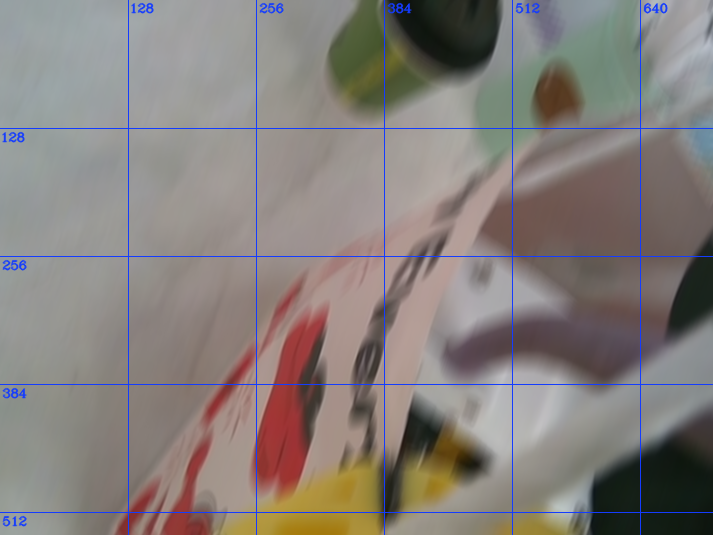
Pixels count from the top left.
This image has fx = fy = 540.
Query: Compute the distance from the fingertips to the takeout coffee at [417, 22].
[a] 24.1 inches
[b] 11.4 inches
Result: [b]
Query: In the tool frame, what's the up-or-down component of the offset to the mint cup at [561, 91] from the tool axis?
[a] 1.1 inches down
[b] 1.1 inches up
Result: [b]
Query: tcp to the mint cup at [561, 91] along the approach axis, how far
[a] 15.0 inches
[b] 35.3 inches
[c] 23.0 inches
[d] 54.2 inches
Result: [a]
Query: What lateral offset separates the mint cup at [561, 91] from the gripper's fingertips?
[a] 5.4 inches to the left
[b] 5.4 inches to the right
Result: [b]
